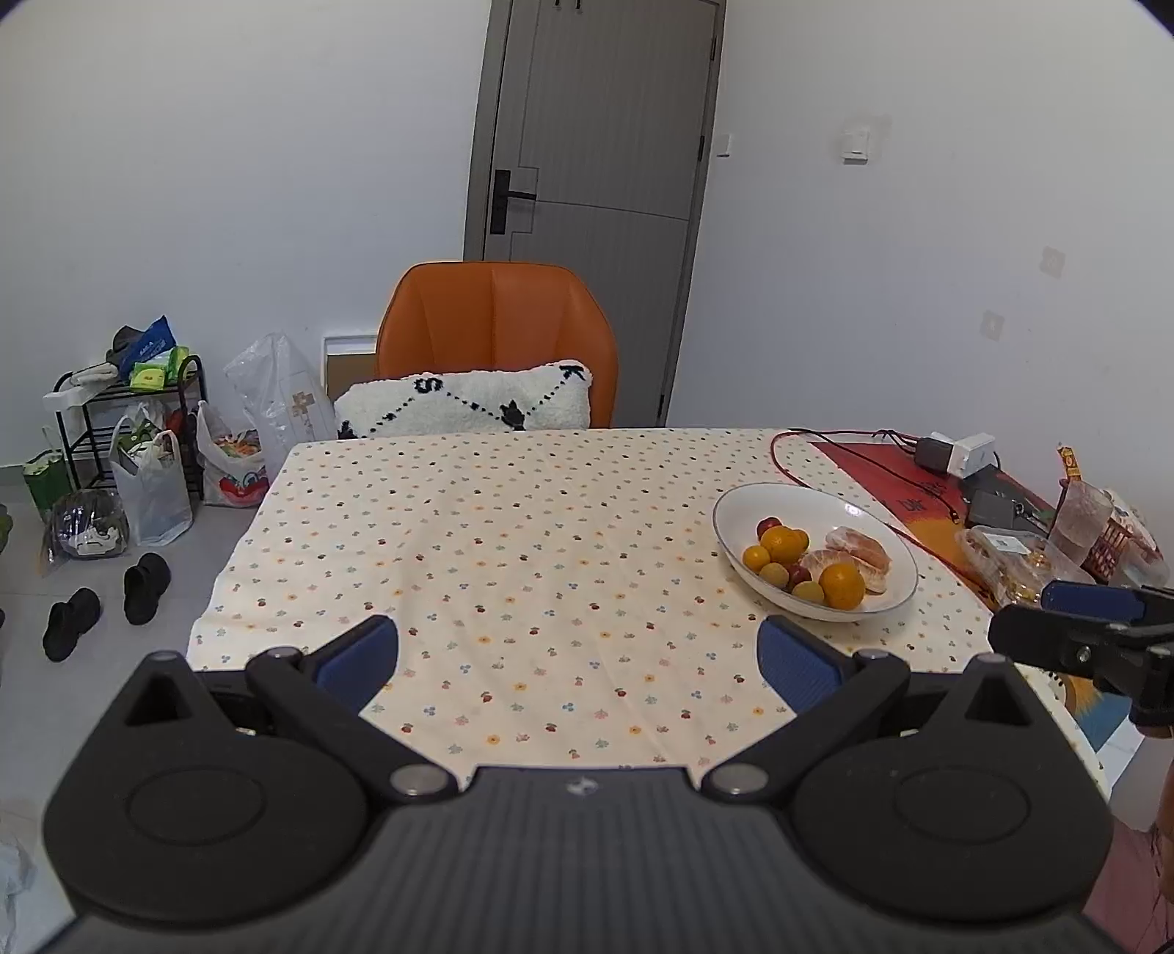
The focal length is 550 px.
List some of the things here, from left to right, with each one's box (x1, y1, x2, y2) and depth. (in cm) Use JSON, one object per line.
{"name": "white plastic bag", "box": [107, 415, 192, 546], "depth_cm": 136.1}
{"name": "black slipper", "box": [124, 553, 171, 625], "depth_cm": 117.3}
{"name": "white plastic bag", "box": [196, 401, 269, 508], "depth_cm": 163.3}
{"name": "white plastic bag", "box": [225, 333, 337, 481], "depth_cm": 156.8}
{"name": "white fluffy cushion", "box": [335, 360, 592, 438], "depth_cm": 100.4}
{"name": "orange leather chair", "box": [376, 261, 618, 428], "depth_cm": 100.0}
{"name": "gray door", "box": [484, 0, 717, 426], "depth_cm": 169.6}
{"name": "white bowl", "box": [712, 483, 918, 622], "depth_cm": 51.1}
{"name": "orange fruit", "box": [742, 545, 770, 574], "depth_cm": 45.2}
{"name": "orange fruit", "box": [759, 562, 789, 589], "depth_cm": 43.2}
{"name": "orange fruit", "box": [763, 528, 806, 567], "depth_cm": 45.8}
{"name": "orange fruit", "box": [819, 563, 865, 610], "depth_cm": 40.8}
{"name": "white power adapter", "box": [947, 433, 996, 479], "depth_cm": 68.5}
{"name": "clear plastic food container", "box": [957, 526, 1094, 605], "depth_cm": 43.2}

